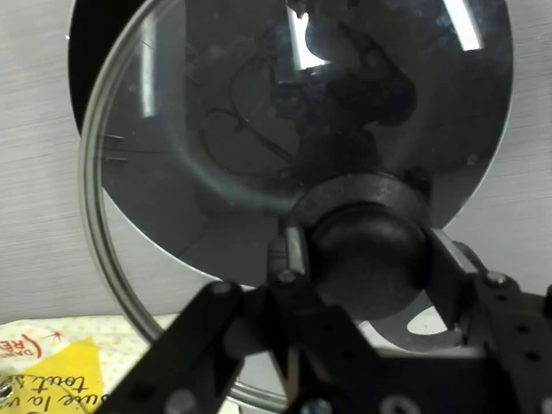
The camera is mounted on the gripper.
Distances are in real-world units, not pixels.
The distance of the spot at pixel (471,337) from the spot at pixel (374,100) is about 10.5 centimeters.
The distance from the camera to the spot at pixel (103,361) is 46.5 centimeters.
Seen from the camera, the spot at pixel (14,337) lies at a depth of 46.1 centimeters.
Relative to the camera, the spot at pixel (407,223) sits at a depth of 14.6 centimeters.
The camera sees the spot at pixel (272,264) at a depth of 14.1 centimeters.
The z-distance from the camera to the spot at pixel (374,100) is 18.1 centimeters.
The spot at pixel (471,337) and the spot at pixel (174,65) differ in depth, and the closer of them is the spot at pixel (471,337).
